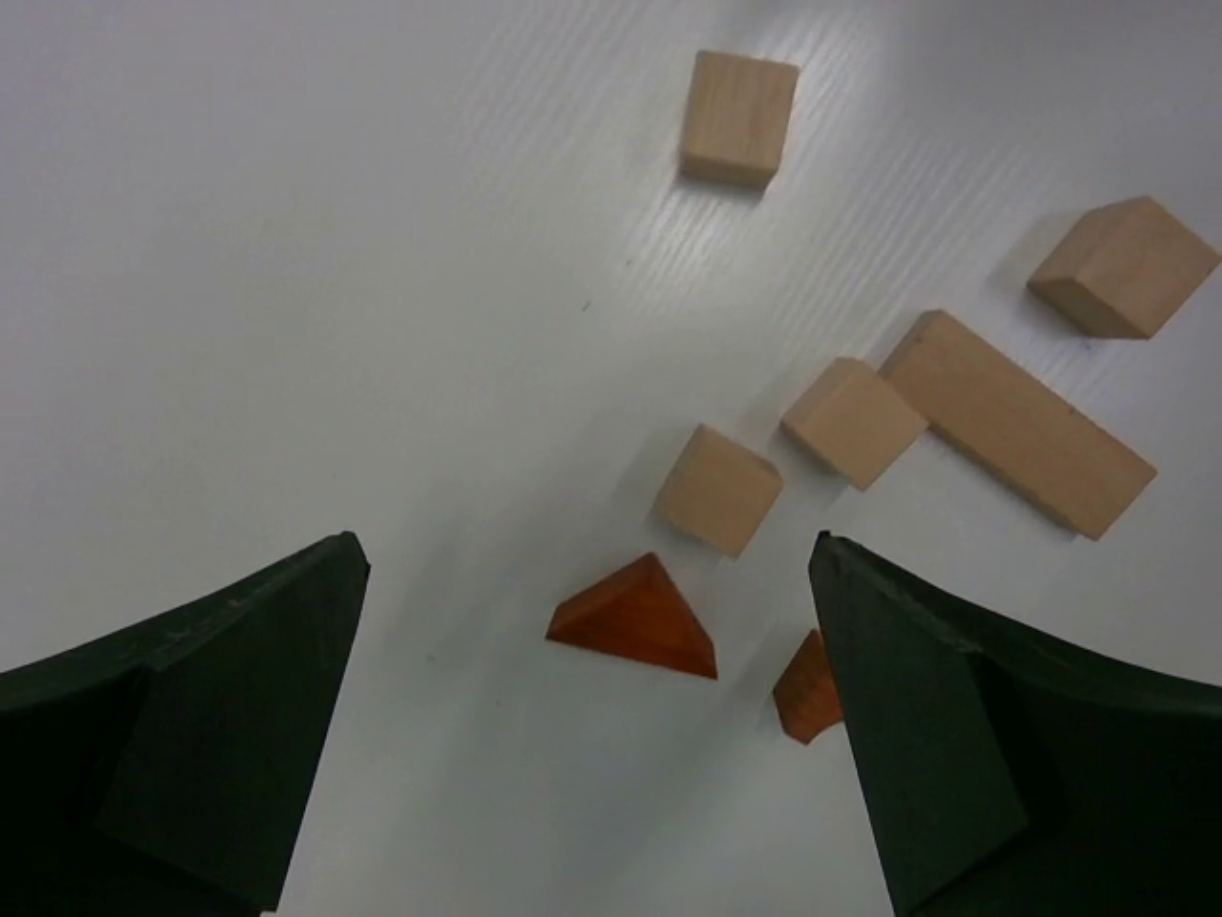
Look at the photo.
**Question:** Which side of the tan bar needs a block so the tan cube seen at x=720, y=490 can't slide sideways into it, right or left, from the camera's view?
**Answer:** Left.

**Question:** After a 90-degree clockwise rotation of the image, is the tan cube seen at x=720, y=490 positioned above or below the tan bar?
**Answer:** Above.

